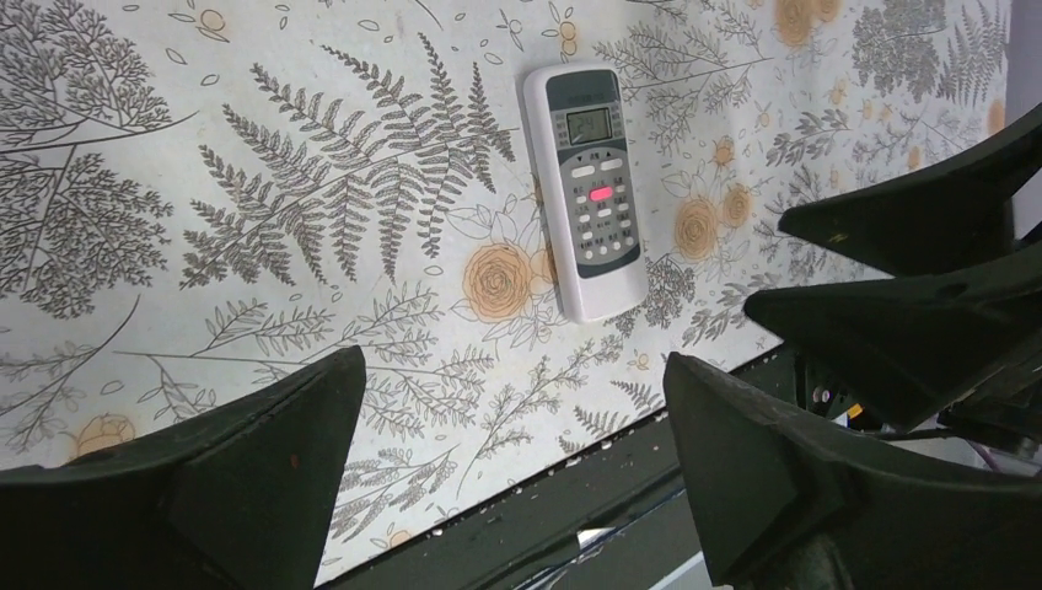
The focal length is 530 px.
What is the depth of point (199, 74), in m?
0.194
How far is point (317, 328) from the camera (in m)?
0.228
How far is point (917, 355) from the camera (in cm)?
20.1
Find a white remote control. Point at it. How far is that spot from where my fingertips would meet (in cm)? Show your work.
Where the fingertips would meet: pixel (515, 367), depth ~ 14.9 cm
White remote control: pixel (573, 101), depth ~ 26.1 cm
Ahead = object depth - fingertip depth = 26.1 - 14.9 = 11.2 cm
Right of the fingertips ~ 2.7 cm
Down from the fingertips ~ -11.7 cm
Total distance = sqrt(ahead**2 + right**2 + down**2) = sqrt(11.2**2 + 2.7**2 + (-11.7)**2) = 16.4 cm
